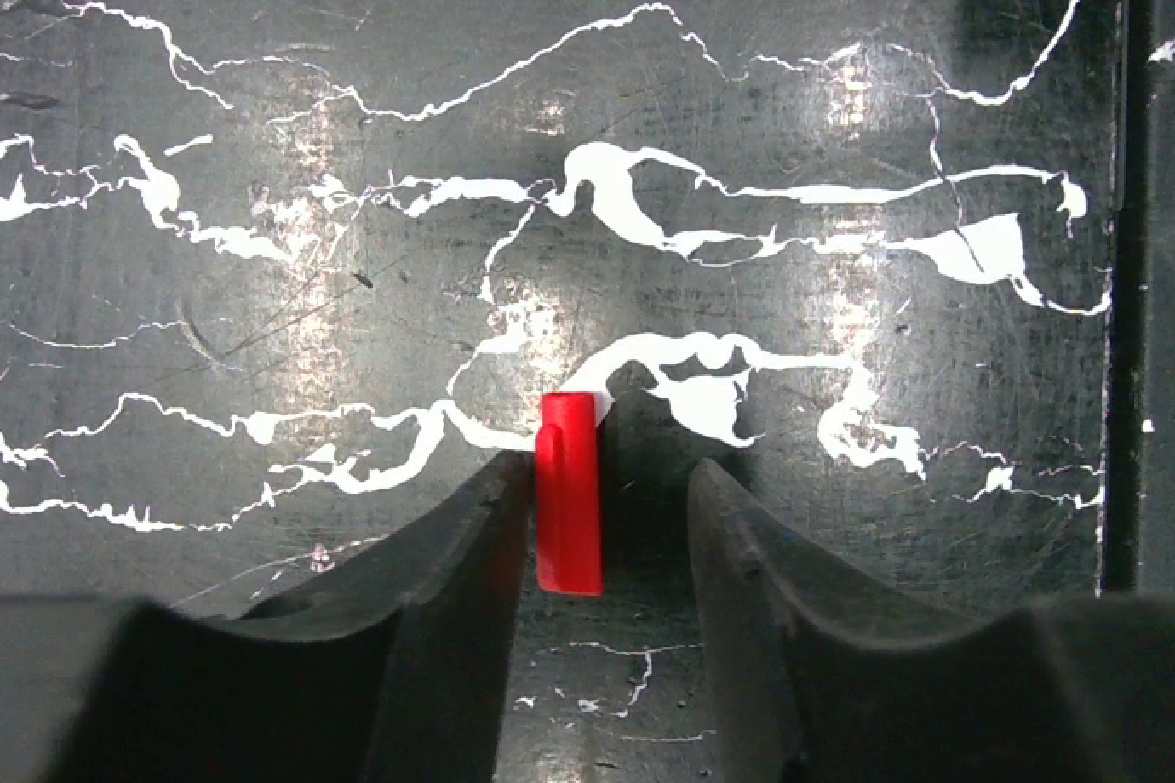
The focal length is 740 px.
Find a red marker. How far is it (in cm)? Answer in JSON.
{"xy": [567, 460], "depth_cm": 14.8}
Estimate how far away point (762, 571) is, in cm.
8.7
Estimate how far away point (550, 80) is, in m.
0.152
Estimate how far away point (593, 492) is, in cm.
15.0
